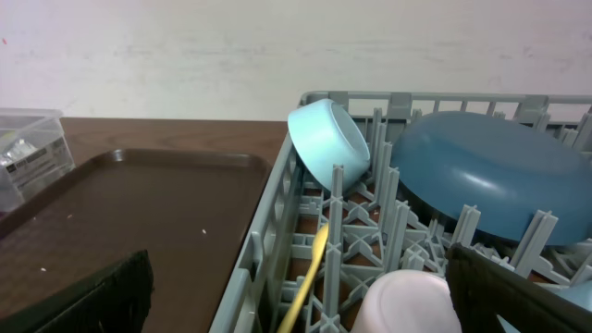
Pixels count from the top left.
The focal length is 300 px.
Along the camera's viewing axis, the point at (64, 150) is 445 millimeters out.
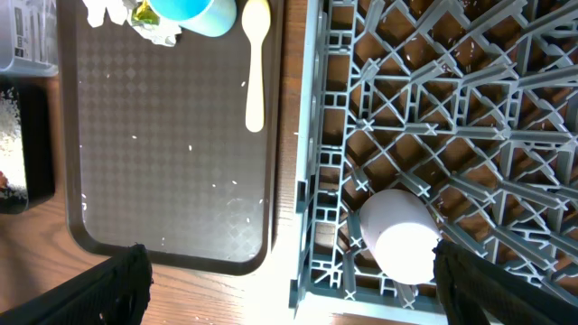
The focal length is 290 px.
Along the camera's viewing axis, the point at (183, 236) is 400 millimeters out.
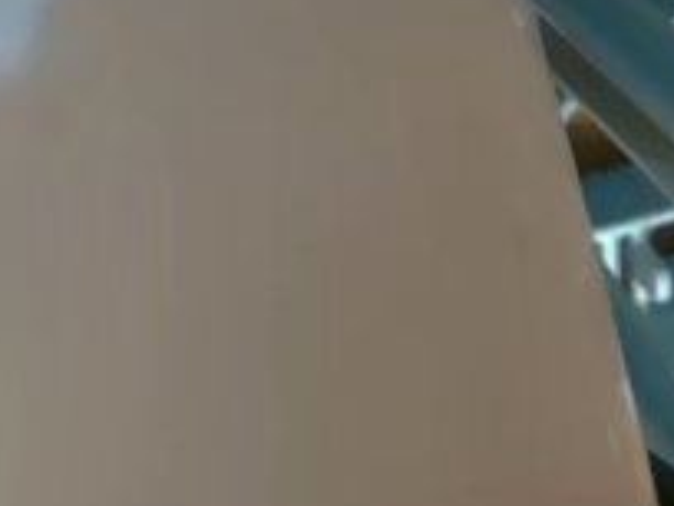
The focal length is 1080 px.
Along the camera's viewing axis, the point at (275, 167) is 72 millimeters out.
